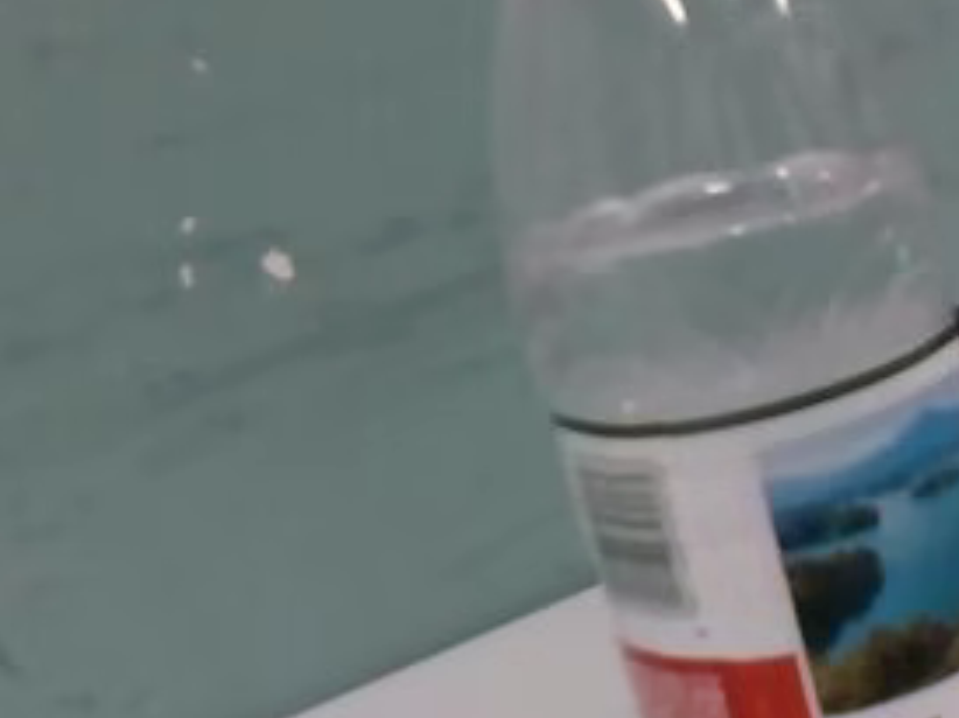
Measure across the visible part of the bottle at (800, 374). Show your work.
Physical size ≈ 5.9 cm
Edges: (561, 443), (958, 330)
Size in pixels = √((958 − 561)² + (443 − 330)²) = 413 px
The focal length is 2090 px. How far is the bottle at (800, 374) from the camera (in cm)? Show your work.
Depth = focal length × physical size / size in pixels = 2090 × 5.9 / 413 = 29.9 cm
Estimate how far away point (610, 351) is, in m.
0.30
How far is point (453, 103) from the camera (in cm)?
59.9
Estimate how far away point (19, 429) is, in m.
0.56
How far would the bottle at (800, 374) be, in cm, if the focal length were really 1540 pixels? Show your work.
Depth = focal length × physical size / size in pixels = 1540 × 5.9 / 413 = 22.0 cm
